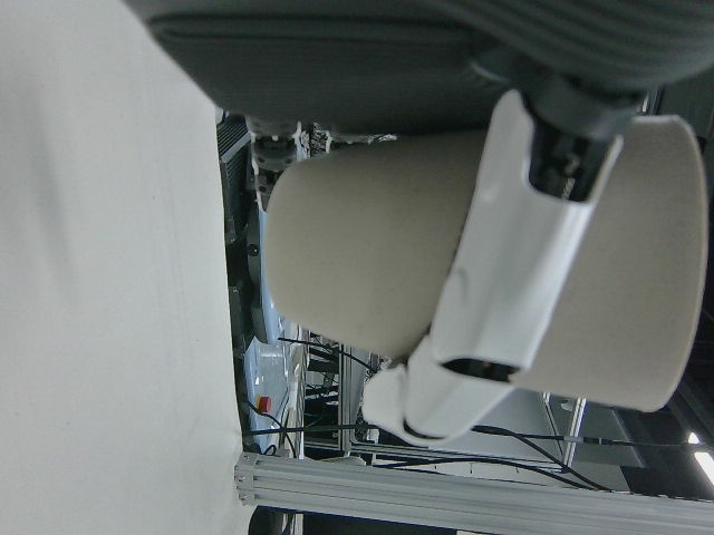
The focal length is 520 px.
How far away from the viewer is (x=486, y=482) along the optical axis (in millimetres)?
655

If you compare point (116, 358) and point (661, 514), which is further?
point (661, 514)

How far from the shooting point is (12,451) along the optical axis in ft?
0.975

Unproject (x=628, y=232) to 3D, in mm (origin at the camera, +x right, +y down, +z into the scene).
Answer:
(49, -6, 93)

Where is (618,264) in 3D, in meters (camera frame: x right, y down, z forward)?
(0.047, 0.000, 0.093)

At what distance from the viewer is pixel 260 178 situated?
17.2 cm

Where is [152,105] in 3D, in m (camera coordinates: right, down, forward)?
(-0.169, -0.131, 0.421)

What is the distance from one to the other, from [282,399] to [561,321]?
105.8cm

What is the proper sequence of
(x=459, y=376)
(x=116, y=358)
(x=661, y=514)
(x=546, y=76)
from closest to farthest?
1. (x=546, y=76)
2. (x=459, y=376)
3. (x=116, y=358)
4. (x=661, y=514)

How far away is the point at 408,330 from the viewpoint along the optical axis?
10.8 centimetres

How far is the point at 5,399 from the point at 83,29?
23.3 centimetres

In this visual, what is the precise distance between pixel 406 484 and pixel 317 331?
0.602 metres

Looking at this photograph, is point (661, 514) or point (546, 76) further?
point (661, 514)

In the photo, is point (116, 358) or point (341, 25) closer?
point (341, 25)

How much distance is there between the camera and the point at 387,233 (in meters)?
0.107

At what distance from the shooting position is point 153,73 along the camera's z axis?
41.9 centimetres

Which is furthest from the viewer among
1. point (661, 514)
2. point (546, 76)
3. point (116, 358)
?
point (661, 514)

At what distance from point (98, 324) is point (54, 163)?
11.9 cm

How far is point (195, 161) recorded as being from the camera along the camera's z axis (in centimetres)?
50.6

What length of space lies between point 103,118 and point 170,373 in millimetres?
239

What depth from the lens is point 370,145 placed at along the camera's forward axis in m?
0.117

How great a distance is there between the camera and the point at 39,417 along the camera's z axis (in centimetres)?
31.7

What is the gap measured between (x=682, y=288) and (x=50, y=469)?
372 millimetres
